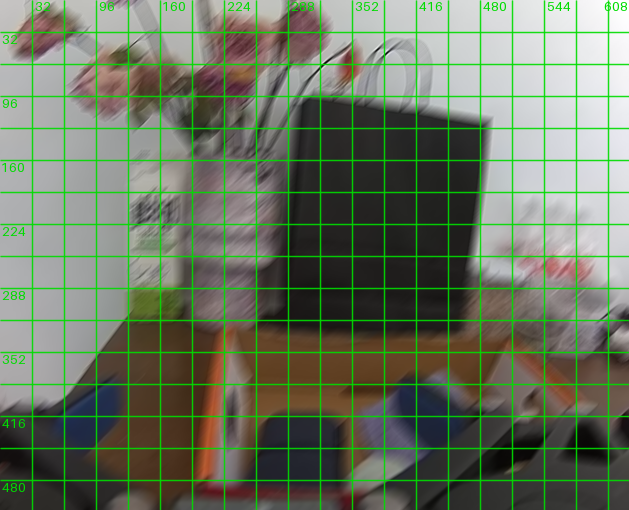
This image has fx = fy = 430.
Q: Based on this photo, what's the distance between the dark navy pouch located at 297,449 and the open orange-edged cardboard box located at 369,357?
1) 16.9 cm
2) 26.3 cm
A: 1) 16.9 cm
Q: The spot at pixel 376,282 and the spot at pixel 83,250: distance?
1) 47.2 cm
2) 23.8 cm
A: 1) 47.2 cm
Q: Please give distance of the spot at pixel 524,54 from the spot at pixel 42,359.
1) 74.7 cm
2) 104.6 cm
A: 2) 104.6 cm
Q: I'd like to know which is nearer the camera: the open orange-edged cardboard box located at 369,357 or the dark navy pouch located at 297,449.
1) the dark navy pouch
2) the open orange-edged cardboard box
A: 1) the dark navy pouch
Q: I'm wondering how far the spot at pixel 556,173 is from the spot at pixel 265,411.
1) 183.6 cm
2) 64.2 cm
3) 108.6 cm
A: 2) 64.2 cm
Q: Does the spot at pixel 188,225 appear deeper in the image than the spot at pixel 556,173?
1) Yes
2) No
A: 2) No
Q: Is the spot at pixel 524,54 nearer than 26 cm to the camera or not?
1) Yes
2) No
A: 2) No
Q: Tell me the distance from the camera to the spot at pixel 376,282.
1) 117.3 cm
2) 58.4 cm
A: 2) 58.4 cm
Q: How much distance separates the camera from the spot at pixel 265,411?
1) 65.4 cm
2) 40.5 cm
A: 2) 40.5 cm
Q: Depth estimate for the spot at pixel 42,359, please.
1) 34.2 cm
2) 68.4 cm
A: 2) 68.4 cm
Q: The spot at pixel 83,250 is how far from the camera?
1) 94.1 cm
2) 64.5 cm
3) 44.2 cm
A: 2) 64.5 cm
